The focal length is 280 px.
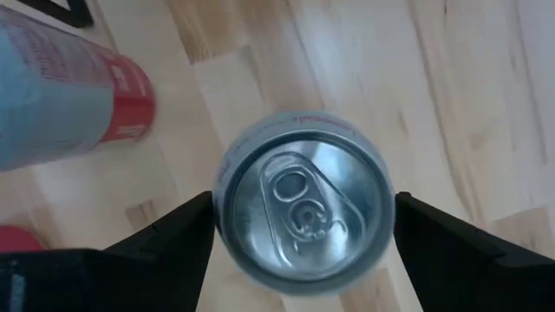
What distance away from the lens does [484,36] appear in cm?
19.6

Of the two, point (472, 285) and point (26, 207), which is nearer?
point (472, 285)

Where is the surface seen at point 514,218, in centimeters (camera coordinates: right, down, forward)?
(18.3, 4.8, 21.7)

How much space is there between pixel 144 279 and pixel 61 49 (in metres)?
0.111

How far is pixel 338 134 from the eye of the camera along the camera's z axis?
0.084m

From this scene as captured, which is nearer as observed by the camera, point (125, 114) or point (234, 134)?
point (125, 114)

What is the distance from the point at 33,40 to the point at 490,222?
294 mm

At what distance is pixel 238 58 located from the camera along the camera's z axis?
0.641 ft

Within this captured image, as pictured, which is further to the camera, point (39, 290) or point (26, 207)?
point (26, 207)

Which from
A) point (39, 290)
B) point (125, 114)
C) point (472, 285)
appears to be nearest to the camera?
point (39, 290)

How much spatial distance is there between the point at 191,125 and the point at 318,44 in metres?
0.106

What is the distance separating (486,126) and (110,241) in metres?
0.295

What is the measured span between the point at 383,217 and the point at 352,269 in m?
0.019

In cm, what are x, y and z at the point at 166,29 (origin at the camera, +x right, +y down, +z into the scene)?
(-7.7, -8.8, 19.1)

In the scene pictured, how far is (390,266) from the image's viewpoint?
0.221 metres

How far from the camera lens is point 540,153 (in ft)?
0.688

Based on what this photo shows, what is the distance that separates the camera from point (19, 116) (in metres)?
0.093

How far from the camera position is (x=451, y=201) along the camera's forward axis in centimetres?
21.4

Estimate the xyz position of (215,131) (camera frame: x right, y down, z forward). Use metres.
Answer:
(-0.046, -0.019, 0.203)

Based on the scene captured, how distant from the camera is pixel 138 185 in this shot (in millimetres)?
207

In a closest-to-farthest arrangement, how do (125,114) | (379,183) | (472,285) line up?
(472,285), (379,183), (125,114)

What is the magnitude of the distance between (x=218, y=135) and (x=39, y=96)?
0.369 feet

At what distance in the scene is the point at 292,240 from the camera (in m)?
0.086
